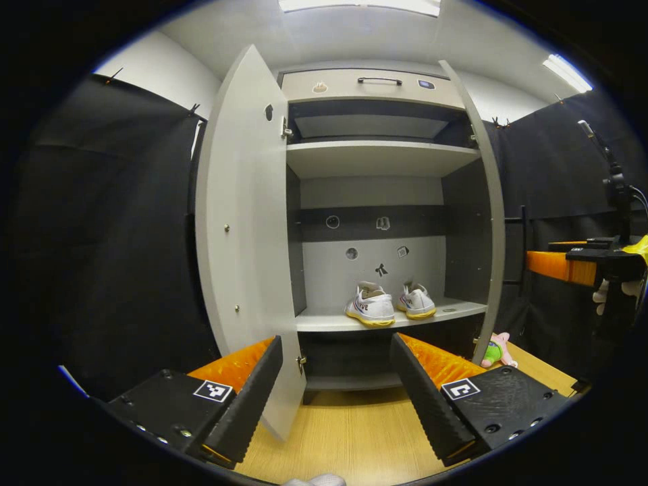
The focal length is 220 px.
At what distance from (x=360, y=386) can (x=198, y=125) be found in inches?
53.24

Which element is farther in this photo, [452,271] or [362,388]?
[452,271]

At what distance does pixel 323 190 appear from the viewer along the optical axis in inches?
26.36

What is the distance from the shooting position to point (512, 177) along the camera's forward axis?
760 mm

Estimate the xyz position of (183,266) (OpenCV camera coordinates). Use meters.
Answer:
(-0.601, 0.111, 0.772)

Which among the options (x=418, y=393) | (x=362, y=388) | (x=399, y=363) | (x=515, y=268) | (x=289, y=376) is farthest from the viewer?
(x=515, y=268)

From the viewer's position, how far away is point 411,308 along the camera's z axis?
1.289ft

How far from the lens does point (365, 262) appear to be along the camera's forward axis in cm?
66.3

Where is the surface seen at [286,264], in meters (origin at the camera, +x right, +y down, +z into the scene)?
(-0.069, 0.045, 0.390)

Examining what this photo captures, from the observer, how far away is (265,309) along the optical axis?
0.901 ft

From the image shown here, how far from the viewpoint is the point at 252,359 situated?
10.9 cm

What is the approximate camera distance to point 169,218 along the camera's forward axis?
713 millimetres

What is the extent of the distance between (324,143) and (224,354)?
44.9 centimetres

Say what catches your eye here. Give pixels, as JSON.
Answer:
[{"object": "handle", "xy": [379, 81]}, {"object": "wooden floor", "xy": [343, 439]}]

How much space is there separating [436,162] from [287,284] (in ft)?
1.64

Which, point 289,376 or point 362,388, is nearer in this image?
point 289,376

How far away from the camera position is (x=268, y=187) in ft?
1.02

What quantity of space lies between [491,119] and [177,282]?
1.89 metres
